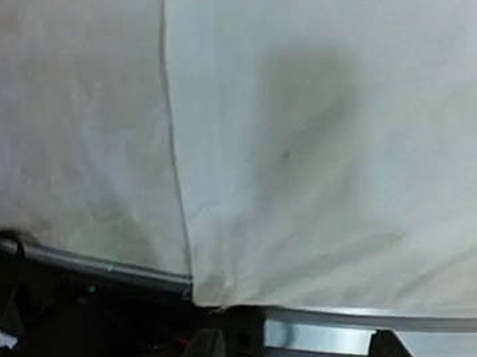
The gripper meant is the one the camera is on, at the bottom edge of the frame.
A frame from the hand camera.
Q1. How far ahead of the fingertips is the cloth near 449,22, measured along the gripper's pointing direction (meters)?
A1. 0.11 metres

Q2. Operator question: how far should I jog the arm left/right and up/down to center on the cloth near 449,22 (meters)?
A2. right: 0.06 metres, up: 0.05 metres

